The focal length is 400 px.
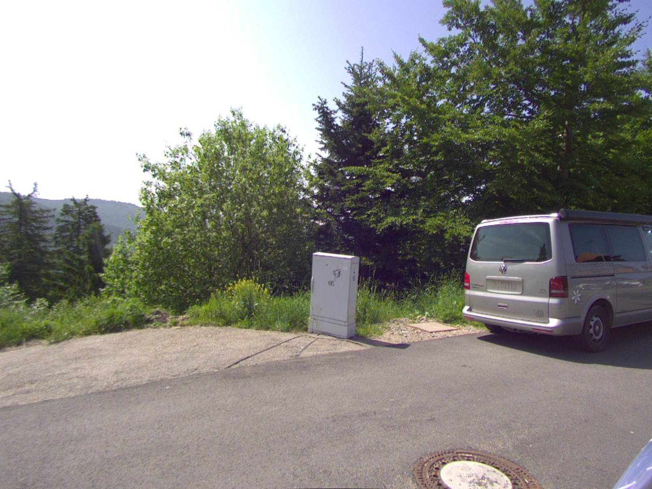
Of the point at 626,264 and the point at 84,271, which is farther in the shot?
the point at 84,271

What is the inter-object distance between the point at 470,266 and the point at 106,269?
1009cm

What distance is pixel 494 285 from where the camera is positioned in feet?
20.8

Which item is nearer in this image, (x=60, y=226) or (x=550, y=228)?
(x=550, y=228)

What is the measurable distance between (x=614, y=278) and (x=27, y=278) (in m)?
54.6

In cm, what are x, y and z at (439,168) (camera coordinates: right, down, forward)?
(368, -237, 1287)

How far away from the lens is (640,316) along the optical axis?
6258 millimetres

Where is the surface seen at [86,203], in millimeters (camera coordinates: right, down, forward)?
(-31398, -5136, 54065)

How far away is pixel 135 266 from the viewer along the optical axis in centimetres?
1234

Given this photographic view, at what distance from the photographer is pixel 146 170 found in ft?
43.4

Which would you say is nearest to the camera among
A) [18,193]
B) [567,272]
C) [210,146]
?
[567,272]

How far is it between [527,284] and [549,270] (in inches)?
14.0

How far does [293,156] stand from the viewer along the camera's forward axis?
13.7 metres

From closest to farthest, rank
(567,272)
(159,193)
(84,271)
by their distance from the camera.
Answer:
(567,272), (159,193), (84,271)

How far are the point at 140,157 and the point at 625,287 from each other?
1297cm

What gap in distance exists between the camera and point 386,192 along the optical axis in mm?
13954

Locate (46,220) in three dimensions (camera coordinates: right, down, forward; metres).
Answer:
(-34.24, -2.81, 50.75)

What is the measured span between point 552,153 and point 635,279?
243 inches

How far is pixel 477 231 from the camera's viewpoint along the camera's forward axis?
22.2ft

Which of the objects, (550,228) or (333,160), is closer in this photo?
(550,228)

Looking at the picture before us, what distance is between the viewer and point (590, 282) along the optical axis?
5545 millimetres

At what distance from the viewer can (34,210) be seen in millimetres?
52305

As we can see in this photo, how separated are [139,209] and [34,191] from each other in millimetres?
48851
